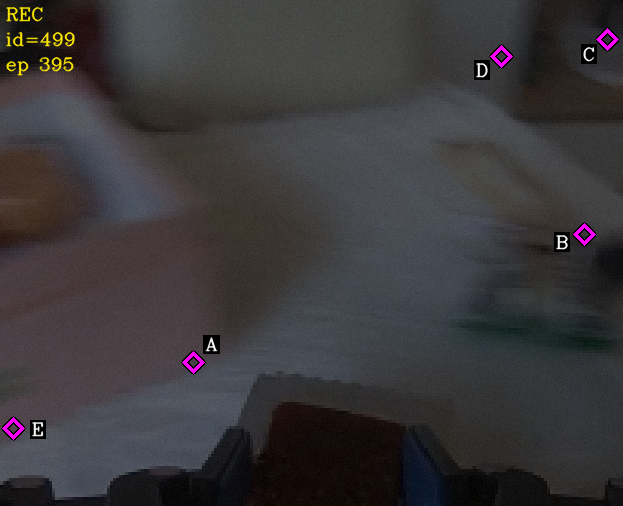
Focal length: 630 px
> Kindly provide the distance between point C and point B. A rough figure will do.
1.52 m
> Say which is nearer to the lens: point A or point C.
point A
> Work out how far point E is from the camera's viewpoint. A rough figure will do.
0.20 m
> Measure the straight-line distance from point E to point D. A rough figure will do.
1.16 m
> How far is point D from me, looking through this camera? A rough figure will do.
1.16 m
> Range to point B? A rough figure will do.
0.33 m
